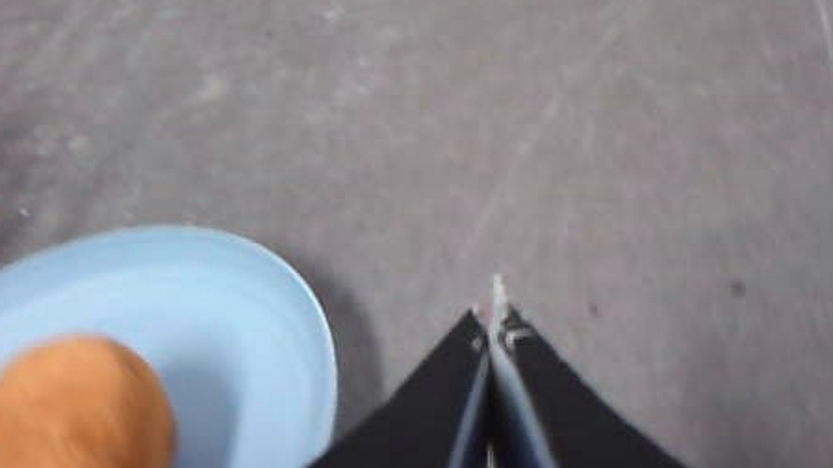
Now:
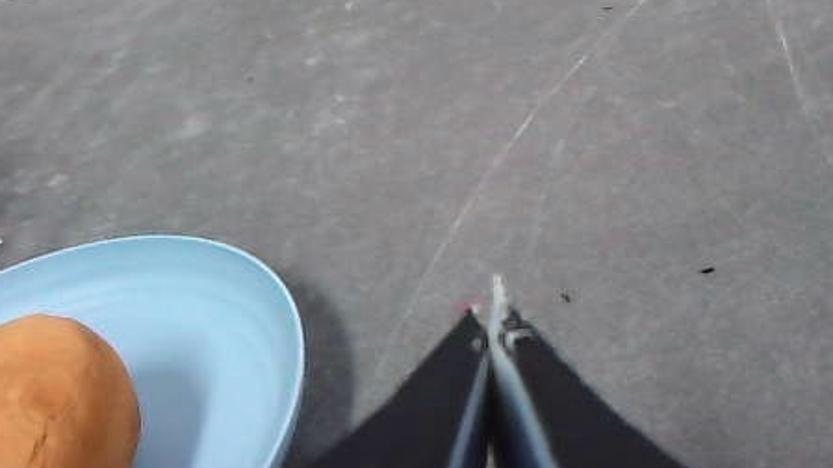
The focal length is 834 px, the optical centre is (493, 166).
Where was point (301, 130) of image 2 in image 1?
[323, 98]
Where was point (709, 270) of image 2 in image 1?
[739, 289]
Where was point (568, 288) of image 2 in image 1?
[597, 300]
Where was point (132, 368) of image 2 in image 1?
[165, 364]
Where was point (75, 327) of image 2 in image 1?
[109, 347]
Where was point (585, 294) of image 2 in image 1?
[614, 307]
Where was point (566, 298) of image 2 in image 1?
[595, 310]
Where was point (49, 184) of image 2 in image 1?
[70, 147]
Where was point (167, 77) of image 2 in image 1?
[184, 24]
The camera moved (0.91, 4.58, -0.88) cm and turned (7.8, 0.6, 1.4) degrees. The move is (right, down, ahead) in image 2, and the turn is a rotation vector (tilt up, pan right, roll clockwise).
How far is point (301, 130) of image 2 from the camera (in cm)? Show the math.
Same point in image 1: (323, 98)
Lens distortion: small
Without the rotation = (323, 98) rotated by (-7.8, -0.6, -1.4) degrees = (314, 216)
Shift in y = 216 − 130 = 86 px
Pixels from centre = 216 − 166 = 50 px
Depth = (focal length × move down − pixels from centre × move ahead) ÷ shift = (834 × 4.58 − 50 × (-0.88)) ÷ 86 = (3819.72 − (-44)) ÷ 86 = 3863.72 ÷ 86 = 44.9 cm
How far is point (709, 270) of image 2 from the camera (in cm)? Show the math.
Same point in image 1: (739, 289)
Lens distortion: small
Without the rotation = (739, 289) rotated by (-7.8, -0.6, -1.4) degrees = (741, 401)
Shift in y = 401 − 270 = 131 px
Pixels from centre = 401 − 166 = 235 px
Depth = (focal length × move down − pixels from centre × move ahead) ÷ shift = (834 × 4.58 − 235 × (-0.88)) ÷ 131 = (3819.72 − (-206.8)) ÷ 131 = 4026.52 ÷ 131 = 30.7 cm
